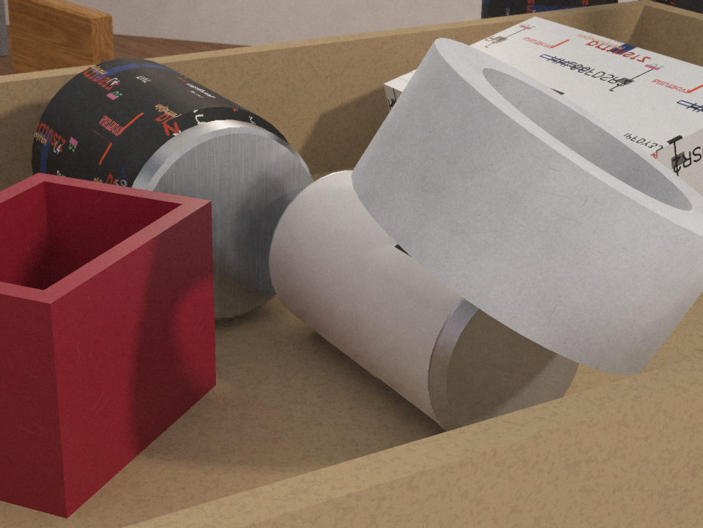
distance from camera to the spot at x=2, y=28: 3782 millimetres
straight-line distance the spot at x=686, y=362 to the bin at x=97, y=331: 179 millimetres
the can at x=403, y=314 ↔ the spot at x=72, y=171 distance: 179 millimetres
